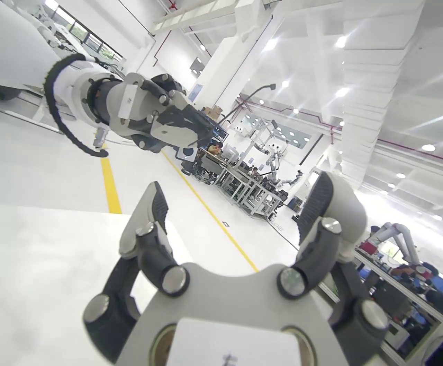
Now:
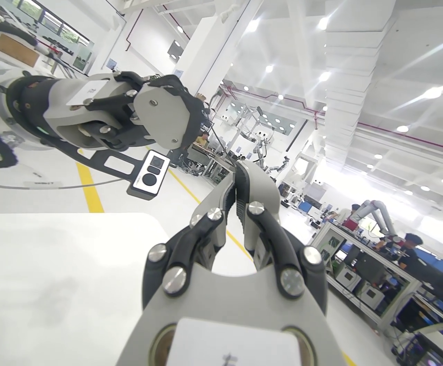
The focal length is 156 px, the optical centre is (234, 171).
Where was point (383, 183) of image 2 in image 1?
[406, 205]
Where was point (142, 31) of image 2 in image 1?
[168, 49]
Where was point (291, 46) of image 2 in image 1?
[308, 63]
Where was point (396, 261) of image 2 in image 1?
[422, 295]
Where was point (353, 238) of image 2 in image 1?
[372, 263]
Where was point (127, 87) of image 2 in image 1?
moved
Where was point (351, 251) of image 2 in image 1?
[369, 277]
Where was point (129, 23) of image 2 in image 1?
[158, 42]
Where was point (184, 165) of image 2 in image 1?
[197, 173]
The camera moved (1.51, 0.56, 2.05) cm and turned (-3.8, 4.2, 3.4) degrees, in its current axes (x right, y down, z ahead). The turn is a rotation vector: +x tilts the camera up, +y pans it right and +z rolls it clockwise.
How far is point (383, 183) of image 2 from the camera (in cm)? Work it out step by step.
In image 1: (406, 205)
Lens distortion: small
Without the rotation = (406, 205) rotated by (3.8, -4.2, -3.4) degrees = (382, 183)
Shift in x = 382 - 383 = -1 px, too small to triangulate
Depth ~ 653.9 cm
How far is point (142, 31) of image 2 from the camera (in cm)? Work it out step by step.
In image 1: (168, 49)
Lens distortion: small
Without the rotation = (168, 49) rotated by (3.8, -4.2, -3.4) degrees = (141, 31)
Shift in x = 141 - 142 = -1 px, too small to triangulate
Depth ~ 645.3 cm
